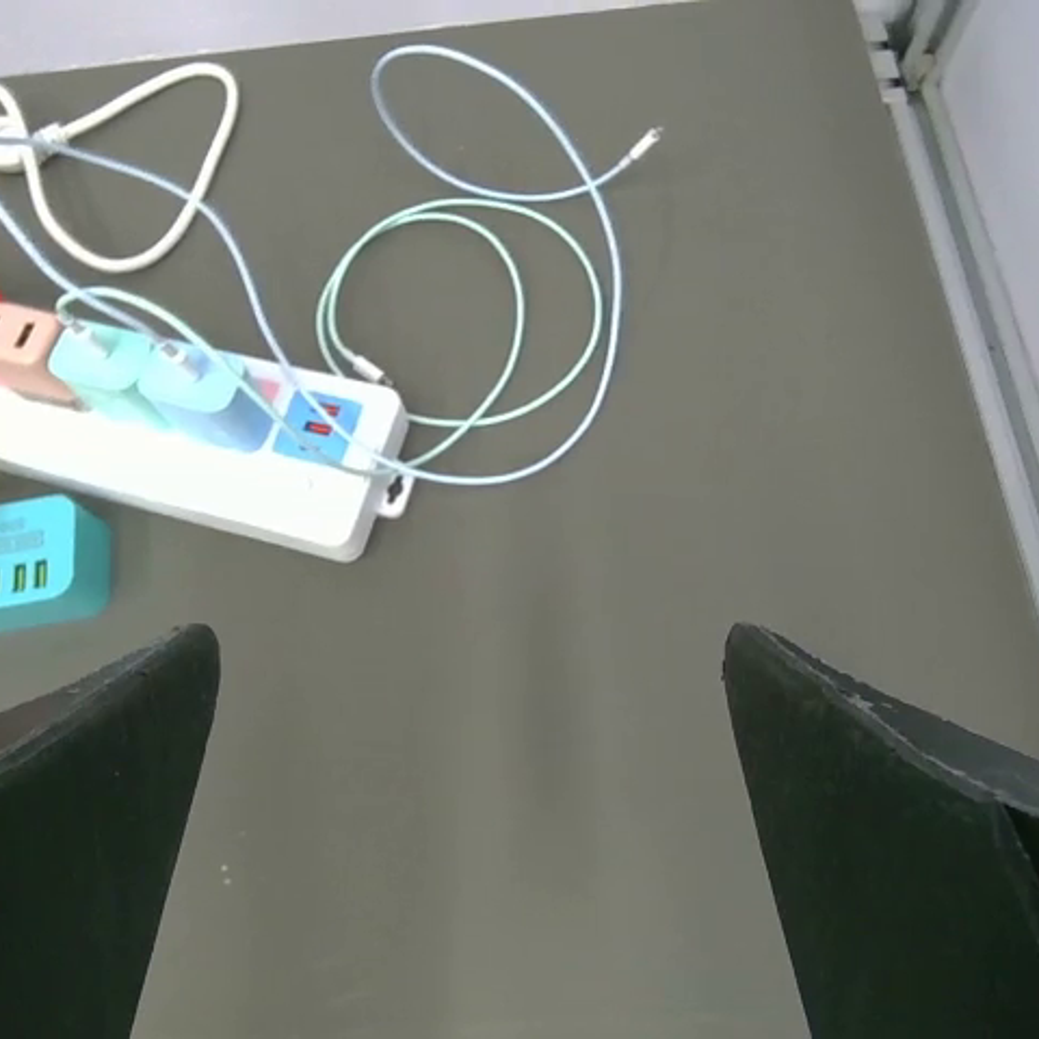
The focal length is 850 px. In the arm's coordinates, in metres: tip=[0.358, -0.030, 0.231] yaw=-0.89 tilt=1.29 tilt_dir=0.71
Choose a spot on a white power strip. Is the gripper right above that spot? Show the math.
White power strip: at (278, 496)
Going straight down, the gripper lands at: (520, 789)
Offset right in the picture ≈ -0.103 m
Offset up in the picture ≈ 0.119 m
Picture right, in the arm's axes = (cos(yaw), sin(yaw)) = (cos(-0.89), sin(-0.89)) = (0.629, -0.777)
Picture up, in the arm's axes = (-sin(yaw), cos(yaw)) = (0.777, 0.629)
Move = offset right * picture right + offset up * picture up = -0.103 * (0.629, -0.777) + 0.119 * (0.777, 0.629) = (0.028, 0.155) m
Target = tip + move = (0.358, -0.030) + (0.028, 0.155) = (0.386, 0.125) m
Distance to move = sqrt(0.028^2 + 0.155^2) = 0.158 m
Lined up (within 0.02 m)? 0.158 >= 0.02, so no
